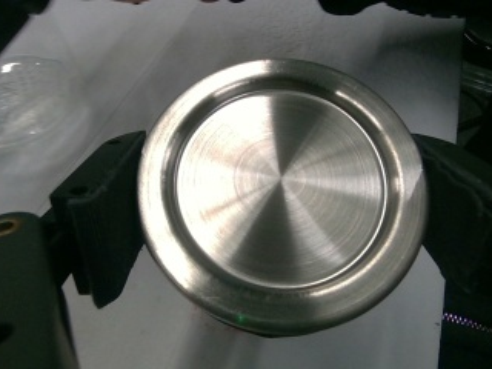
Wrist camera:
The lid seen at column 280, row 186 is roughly 2.8 inches across.
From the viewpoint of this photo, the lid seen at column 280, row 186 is 3.3 inches away.
